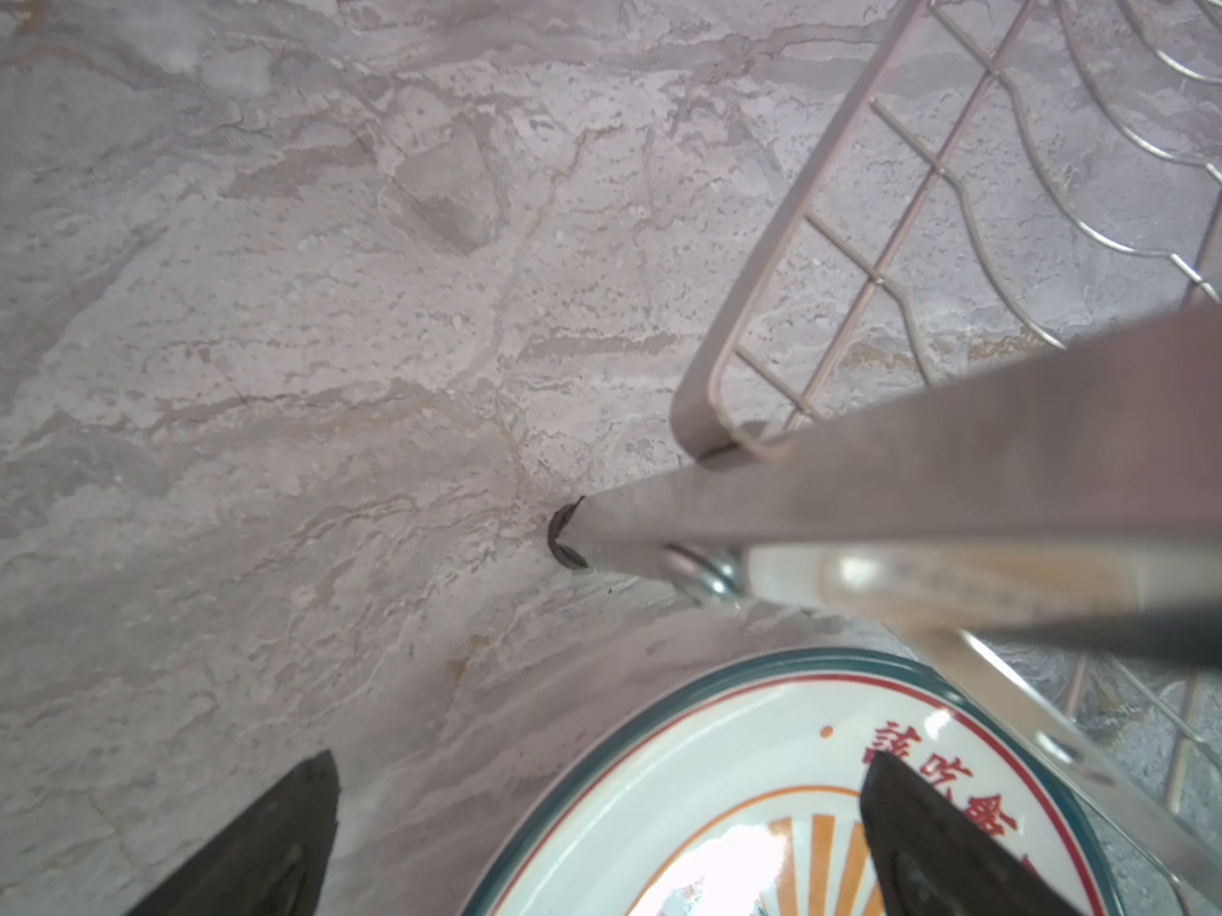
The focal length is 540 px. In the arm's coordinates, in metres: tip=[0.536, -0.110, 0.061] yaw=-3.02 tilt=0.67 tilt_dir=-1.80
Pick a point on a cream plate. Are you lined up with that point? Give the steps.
Cream plate: pixel (688, 853)
Spot straight below the gripper: (554, 714)
Error right in the picture ~ 0.033 m
Error up in the picture ~ -0.032 m
Picture right, in the arm's axes = (cos(yaw), sin(yaw)) = (cos(-3.02), sin(-3.02)) = (-0.993, -0.121)
Picture up, in the arm's axes = (-sin(yaw), cos(yaw)) = (0.121, -0.993)
Move = error right * picture right + error up * picture up = 0.033 * (-0.993, -0.121) + (-0.032) * (0.121, -0.993) = (-0.037, 0.028) m
Goal = tip + move = (0.536, -0.110) + (-0.037, 0.028) = (0.499, -0.082) m
Distance to move = sqrt((-0.037)**2 + 0.028**2) = 0.046 m
Lined up (within 0.02 m)? 0.046 >= 0.02, so no
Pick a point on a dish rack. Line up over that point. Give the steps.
Dish rack: pixel (1069, 166)
Spot straight below the gripper: (554, 714)
Error right in the picture ~ 0.207 m
Error up in the picture ~ 0.182 m
Picture right, in the arm's axes = (cos(yaw), sin(yaw)) = (cos(-3.02), sin(-3.02)) = (-0.993, -0.121)
Picture up, in the arm's axes = (-sin(yaw), cos(yaw)) = (0.121, -0.993)
Move = error right * picture right + error up * picture up = 0.207 * (-0.993, -0.121) + 0.182 * (0.121, -0.993) = (-0.184, -0.206) m
Goal = tip + move = (0.536, -0.110) + (-0.184, -0.206) = (0.352, -0.316) m
Distance to move = sqrt((-0.184)**2 + (-0.206)**2) = 0.276 m
Already lined up (within 0.02 m)? 0.276 >= 0.02, so no
